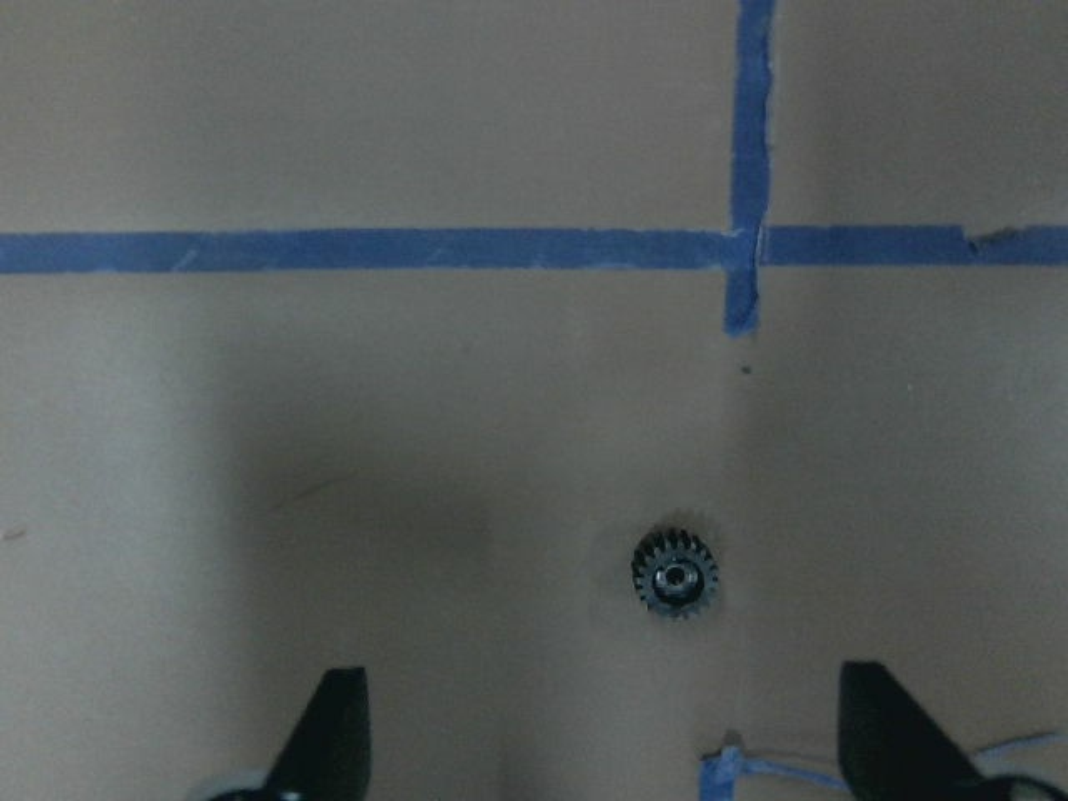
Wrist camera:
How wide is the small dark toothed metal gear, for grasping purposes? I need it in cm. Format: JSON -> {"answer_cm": 2.3}
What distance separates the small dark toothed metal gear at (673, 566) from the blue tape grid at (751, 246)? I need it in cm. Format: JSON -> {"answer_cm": 8.5}
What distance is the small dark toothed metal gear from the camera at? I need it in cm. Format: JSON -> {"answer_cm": 20.3}
